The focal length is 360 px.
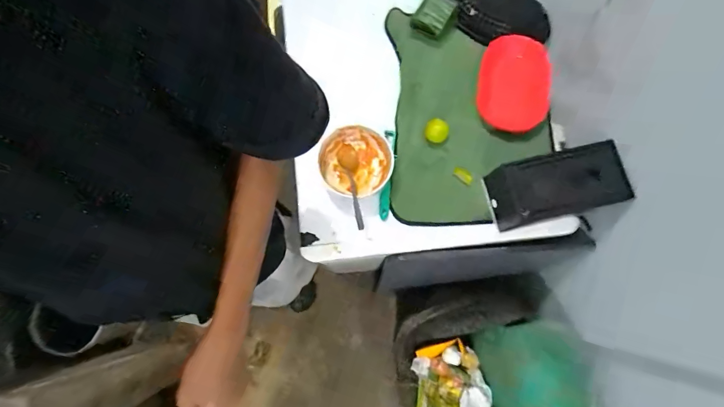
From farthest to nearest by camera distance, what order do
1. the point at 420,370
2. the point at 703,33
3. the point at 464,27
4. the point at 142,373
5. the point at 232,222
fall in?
1. the point at 142,373
2. the point at 420,370
3. the point at 464,27
4. the point at 703,33
5. the point at 232,222

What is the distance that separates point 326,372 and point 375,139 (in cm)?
108.6

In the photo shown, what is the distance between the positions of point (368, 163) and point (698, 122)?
2.171 ft

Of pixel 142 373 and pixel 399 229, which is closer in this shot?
pixel 399 229

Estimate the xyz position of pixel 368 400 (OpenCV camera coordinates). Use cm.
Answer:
(2.3, 73.4, 133.1)

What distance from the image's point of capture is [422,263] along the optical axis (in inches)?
43.04

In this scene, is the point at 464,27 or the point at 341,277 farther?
the point at 341,277

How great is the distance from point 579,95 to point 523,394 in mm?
635

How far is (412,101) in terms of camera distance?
2.353 ft

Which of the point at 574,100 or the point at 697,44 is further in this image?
the point at 574,100

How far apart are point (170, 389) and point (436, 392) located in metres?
0.805

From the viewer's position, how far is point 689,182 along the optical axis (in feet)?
2.728

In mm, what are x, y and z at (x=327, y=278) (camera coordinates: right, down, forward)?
(-124, 273, 1305)

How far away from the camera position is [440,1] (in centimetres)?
67.6

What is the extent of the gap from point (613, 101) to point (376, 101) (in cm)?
49.6

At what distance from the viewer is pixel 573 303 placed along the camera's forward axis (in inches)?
43.52

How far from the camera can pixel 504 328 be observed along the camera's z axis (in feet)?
2.574

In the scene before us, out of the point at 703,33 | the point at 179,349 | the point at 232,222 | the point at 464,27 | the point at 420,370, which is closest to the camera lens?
the point at 232,222

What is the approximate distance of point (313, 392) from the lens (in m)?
1.358

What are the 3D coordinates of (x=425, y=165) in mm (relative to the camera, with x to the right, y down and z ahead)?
(126, -74, 710)

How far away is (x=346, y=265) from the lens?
118.8cm

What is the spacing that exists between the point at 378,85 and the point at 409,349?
0.631 m

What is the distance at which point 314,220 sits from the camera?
0.651 metres
